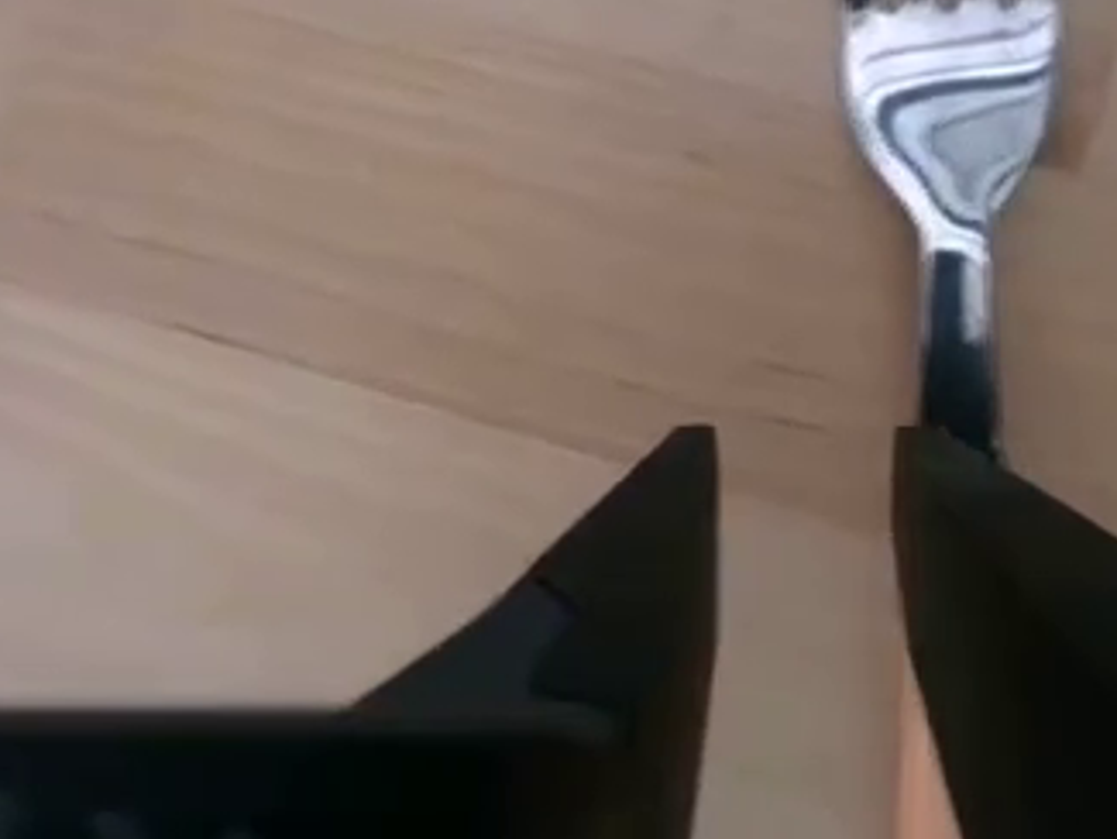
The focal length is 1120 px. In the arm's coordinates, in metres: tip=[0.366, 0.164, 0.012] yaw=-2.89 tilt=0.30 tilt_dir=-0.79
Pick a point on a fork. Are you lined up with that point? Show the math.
Fork: pixel (953, 104)
Spot straight below the gripper: (827, 424)
Error right in the image ≈ 0.014 m
Error up in the image ≈ 0.037 m
Image right, in the arm's axes = (cos(yaw), sin(yaw)) = (cos(-2.89), sin(-2.89)) = (-0.969, -0.249)
Image up, in the arm's axes = (-sin(yaw), cos(yaw)) = (0.249, -0.969)
Move = error right * image right + error up * image up = 0.014 * (-0.969, -0.249) + 0.037 * (0.249, -0.969) = (-0.004, -0.039) m
Target = tip + move = (0.366, 0.164) + (-0.004, -0.039) = (0.362, 0.125) m
Length of the move = sqrt((-0.004)^2 + (-0.039)^2) = 0.039 m
Lined up (within 0.02 m)? 0.039 >= 0.02, so no
